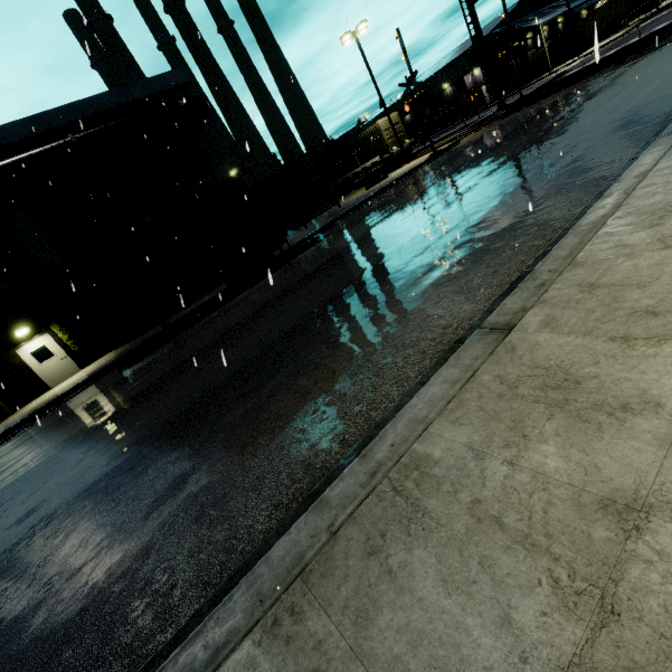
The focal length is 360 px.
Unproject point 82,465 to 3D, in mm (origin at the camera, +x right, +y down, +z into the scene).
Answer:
(-4674, 2381, 6564)

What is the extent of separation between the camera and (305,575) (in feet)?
6.99

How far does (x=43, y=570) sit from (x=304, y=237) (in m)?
17.4

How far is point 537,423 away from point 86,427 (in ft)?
32.9

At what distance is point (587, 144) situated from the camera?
8169mm

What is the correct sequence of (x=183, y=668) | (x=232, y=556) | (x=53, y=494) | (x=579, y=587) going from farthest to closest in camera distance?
(x=53, y=494)
(x=232, y=556)
(x=183, y=668)
(x=579, y=587)

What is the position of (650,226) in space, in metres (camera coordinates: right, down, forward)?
(3.04, -1.07, 3.49)

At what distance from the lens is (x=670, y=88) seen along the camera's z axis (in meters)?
8.78

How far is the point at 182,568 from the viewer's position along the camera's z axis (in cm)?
306

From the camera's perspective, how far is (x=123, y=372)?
42.5 ft

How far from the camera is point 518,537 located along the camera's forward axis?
5.74ft

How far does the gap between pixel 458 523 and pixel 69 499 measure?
6158mm

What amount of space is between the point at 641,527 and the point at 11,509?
29.4ft

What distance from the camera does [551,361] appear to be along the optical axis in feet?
8.58

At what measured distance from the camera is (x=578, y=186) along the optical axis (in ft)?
20.3

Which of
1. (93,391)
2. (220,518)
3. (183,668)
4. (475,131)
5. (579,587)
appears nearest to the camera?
(579,587)

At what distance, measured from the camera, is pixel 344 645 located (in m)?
1.72

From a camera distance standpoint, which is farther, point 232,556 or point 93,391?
point 93,391

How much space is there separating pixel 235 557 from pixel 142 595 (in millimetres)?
933

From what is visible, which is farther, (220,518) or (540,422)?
(220,518)

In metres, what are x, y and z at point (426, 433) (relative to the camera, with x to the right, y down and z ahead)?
(0.66, 0.70, 2.62)

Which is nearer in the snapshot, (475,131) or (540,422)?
(540,422)

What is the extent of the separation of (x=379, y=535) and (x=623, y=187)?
5111 millimetres
